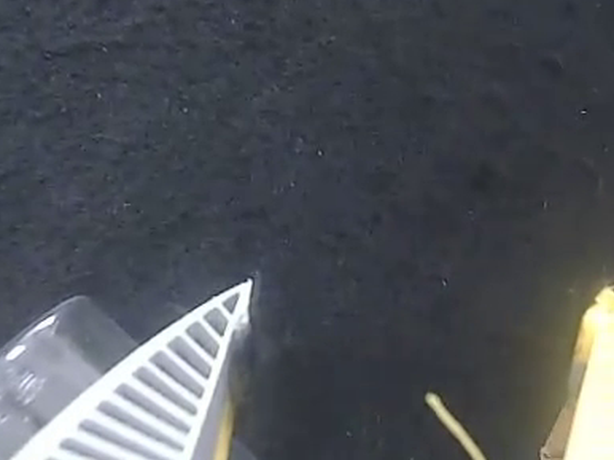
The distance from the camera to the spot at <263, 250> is 7.1 in.
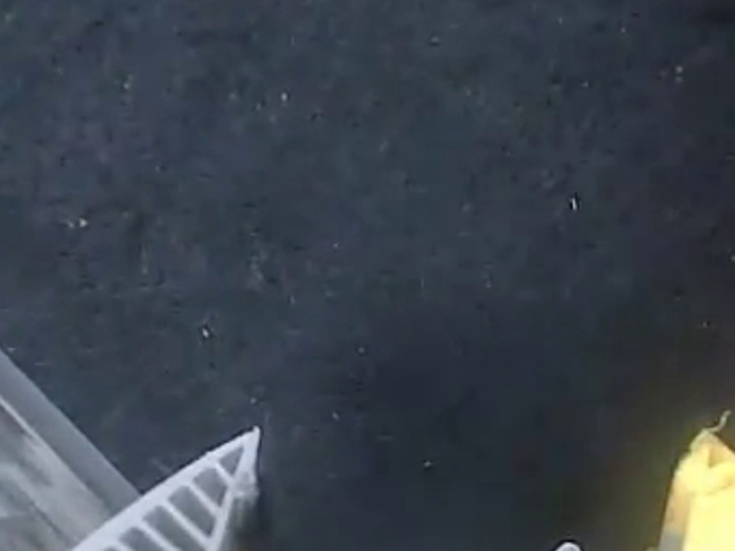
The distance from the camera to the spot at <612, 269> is 5.9 in.
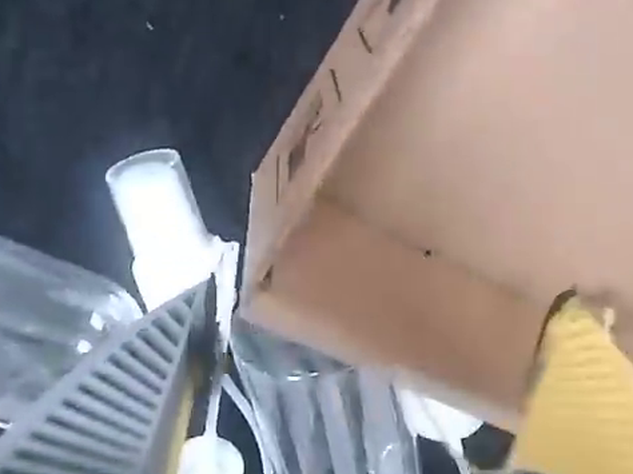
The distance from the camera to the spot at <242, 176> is 6.0 in.
